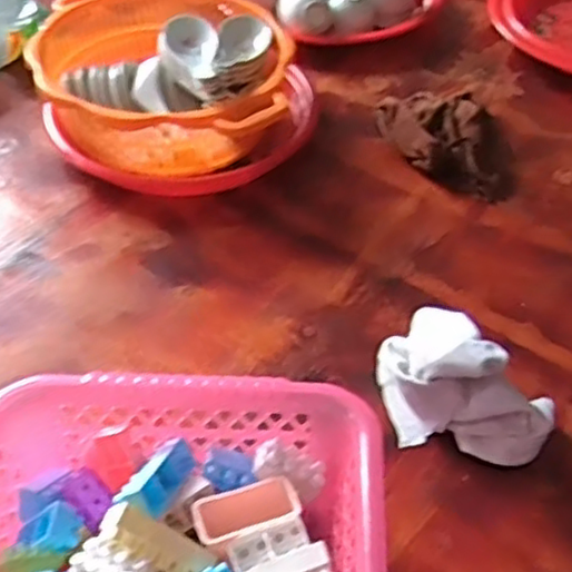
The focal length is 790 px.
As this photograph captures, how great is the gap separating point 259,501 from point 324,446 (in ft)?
0.162

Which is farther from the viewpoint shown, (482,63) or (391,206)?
(482,63)

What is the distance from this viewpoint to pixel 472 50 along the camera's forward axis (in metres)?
0.847

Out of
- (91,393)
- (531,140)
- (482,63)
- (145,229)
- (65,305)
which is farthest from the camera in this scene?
(482,63)

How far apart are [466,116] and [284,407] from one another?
1.203 feet

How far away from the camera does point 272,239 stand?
0.648 meters

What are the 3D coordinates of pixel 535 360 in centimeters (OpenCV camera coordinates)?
(17.6, 5.2, 55.0)

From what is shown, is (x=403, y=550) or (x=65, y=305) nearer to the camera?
(x=403, y=550)

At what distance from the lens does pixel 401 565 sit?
45.2 cm

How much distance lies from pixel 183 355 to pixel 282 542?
0.583ft

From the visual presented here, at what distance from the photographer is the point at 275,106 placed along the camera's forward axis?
2.108 feet

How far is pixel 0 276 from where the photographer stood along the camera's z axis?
60.9 centimetres

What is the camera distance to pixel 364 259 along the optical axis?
2.042ft

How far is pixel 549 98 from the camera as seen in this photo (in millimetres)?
797

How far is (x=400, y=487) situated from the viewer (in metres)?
0.487

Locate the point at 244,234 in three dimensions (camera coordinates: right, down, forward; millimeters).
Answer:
(-34, -42, 648)

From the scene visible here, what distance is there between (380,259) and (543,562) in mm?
254

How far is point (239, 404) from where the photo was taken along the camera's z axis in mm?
451

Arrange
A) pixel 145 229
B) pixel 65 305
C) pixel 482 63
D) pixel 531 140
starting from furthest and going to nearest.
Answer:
pixel 482 63 → pixel 531 140 → pixel 145 229 → pixel 65 305

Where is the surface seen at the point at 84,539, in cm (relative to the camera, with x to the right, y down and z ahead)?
(-10.4, 13.0, 41.6)

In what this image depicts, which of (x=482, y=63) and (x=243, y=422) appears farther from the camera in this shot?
(x=482, y=63)

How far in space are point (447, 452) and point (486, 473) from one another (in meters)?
0.027

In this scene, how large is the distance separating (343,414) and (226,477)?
7.6 centimetres
